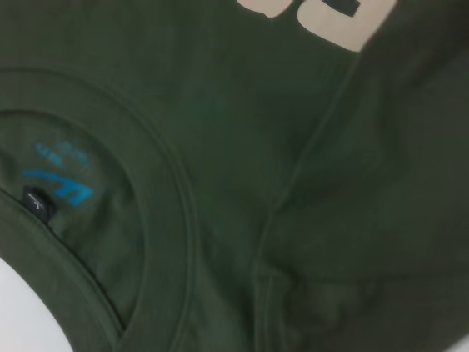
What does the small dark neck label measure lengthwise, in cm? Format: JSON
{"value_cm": 2.0}
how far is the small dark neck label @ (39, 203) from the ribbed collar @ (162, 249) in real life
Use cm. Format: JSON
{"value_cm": 6.3}
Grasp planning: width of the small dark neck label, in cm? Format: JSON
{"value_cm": 1.1}
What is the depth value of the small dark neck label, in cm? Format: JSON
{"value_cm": 24.0}
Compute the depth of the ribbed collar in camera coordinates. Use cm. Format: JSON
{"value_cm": 22.9}
